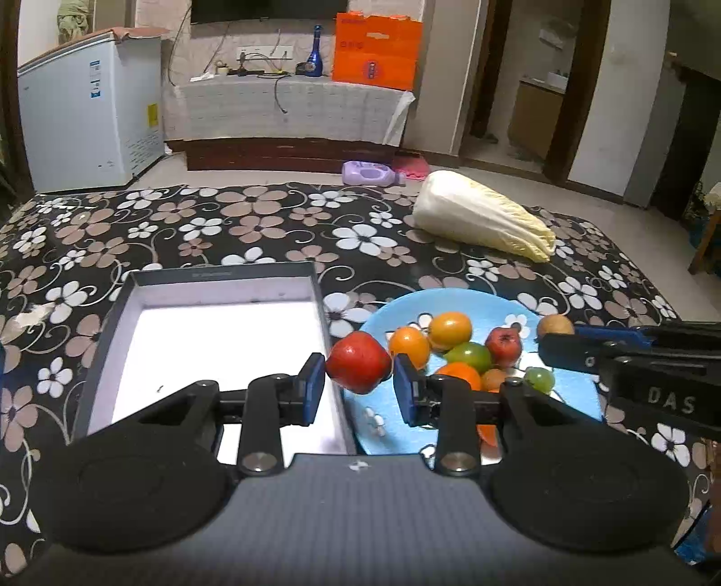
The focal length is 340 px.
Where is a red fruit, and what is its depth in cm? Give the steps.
Location: (359, 363)
Endpoints: (336, 342), (377, 383)
Size in pixels = sqrt((377 - 336)^2 + (383 - 342)^2) = 58 px
Physical size: about 2.7 cm
Depth = focal length * physical size / size in pixels = 340 * 2.7 / 58 = 15.8 cm
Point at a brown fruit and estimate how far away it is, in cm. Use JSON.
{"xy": [552, 324], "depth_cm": 16.8}
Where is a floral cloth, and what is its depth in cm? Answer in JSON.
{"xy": [98, 231], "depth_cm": 37.1}
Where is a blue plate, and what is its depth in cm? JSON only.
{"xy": [381, 432], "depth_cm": 21.0}
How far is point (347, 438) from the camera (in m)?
0.177
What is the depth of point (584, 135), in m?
2.032
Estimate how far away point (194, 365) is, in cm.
23.9
